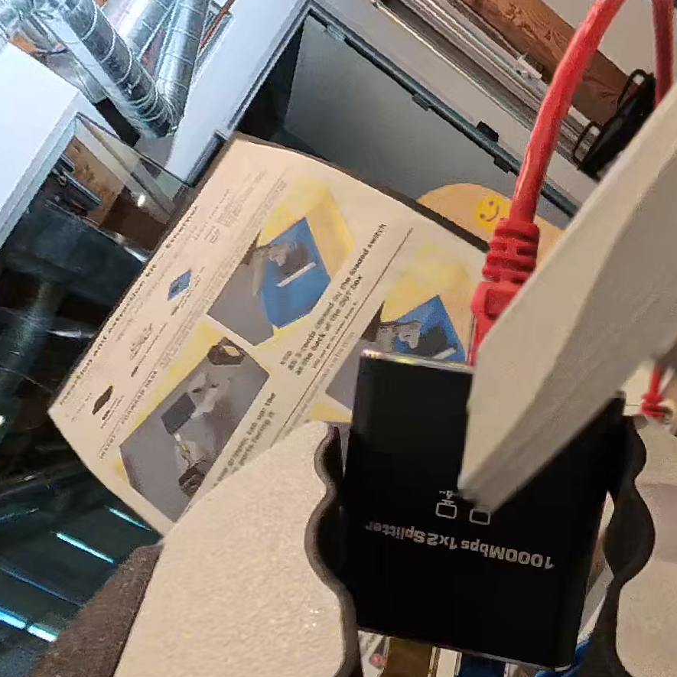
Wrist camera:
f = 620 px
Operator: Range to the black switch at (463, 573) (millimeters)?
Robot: approximately 112 mm
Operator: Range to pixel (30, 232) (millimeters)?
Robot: approximately 3983 mm
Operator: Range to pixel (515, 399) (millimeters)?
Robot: approximately 78 mm
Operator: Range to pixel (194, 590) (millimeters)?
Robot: approximately 84 mm
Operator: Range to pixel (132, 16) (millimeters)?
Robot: approximately 3456 mm
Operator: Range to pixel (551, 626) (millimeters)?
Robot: approximately 107 mm
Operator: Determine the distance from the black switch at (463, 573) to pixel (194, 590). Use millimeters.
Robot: approximately 53 mm
